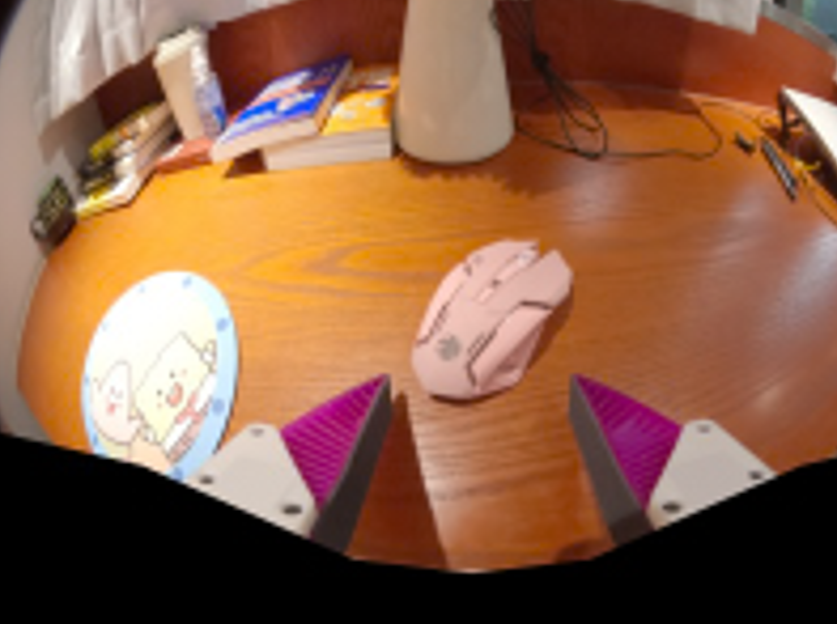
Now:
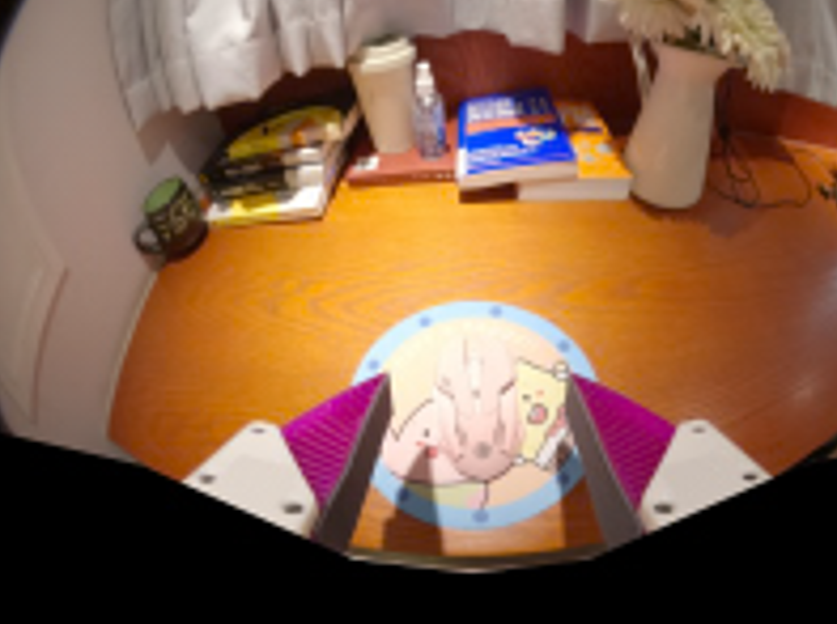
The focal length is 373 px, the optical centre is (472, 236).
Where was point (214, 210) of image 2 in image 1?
[81, 201]
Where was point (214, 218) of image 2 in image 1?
[79, 209]
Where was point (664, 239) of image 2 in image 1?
[418, 200]
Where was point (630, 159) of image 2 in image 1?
[398, 108]
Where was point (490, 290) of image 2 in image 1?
[195, 261]
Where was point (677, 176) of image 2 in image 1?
[444, 116]
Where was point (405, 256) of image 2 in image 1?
[159, 232]
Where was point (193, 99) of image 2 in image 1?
[55, 108]
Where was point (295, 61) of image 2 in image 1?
[107, 66]
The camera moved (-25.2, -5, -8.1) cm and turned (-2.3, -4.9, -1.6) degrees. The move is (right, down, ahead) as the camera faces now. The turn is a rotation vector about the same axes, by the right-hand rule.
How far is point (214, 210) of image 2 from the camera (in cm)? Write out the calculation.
In image 1: (81, 201)
Lens distortion: too large to triangulate
Estimated depth ≈ 47.5 cm
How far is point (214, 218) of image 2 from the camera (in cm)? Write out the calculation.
In image 1: (79, 209)
Lens distortion: too large to triangulate
Estimated depth ≈ 46.7 cm
